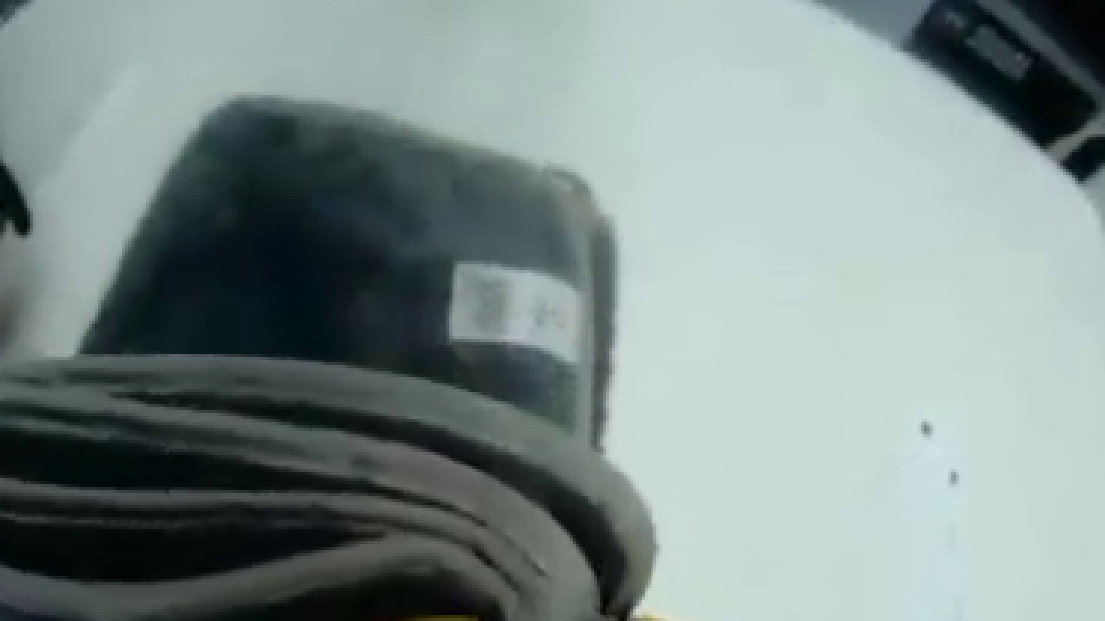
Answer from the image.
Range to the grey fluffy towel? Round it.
11 cm

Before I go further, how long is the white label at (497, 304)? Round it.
5 cm

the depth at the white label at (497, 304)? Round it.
22 cm

